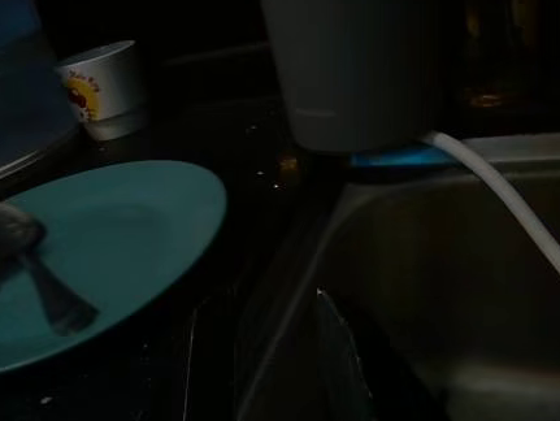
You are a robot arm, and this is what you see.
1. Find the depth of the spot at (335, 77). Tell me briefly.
Around 14.2 in.
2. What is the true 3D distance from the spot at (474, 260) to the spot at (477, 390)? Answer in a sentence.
My estimate is 5.0 in.
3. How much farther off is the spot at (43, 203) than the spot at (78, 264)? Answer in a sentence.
The spot at (43, 203) is 2.7 in farther back.
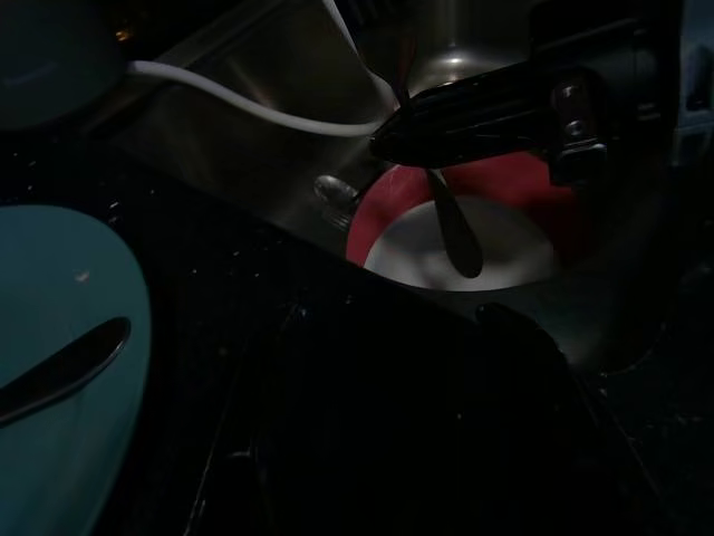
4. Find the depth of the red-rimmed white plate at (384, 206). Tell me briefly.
Around 16.7 in.
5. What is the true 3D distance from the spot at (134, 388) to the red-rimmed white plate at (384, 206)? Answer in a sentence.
My estimate is 12.0 in.
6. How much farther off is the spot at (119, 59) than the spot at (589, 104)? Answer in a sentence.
The spot at (119, 59) is 8.1 in farther back.
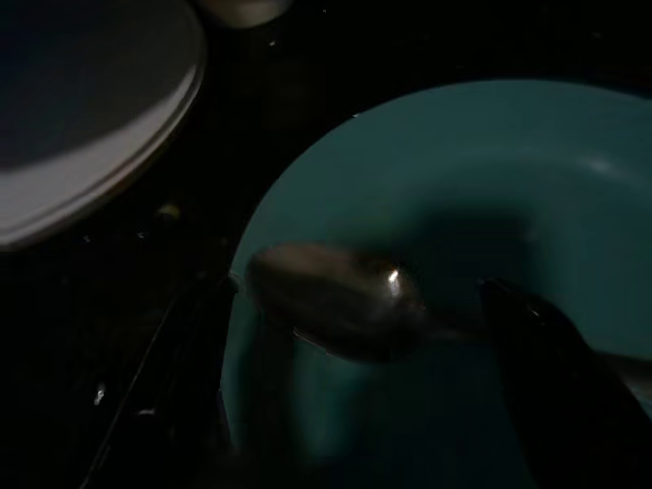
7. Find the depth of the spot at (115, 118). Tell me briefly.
Around 8.8 in.
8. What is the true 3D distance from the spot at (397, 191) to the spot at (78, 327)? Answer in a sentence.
My estimate is 5.7 in.
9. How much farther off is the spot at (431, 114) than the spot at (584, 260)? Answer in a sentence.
The spot at (431, 114) is 1.6 in farther back.
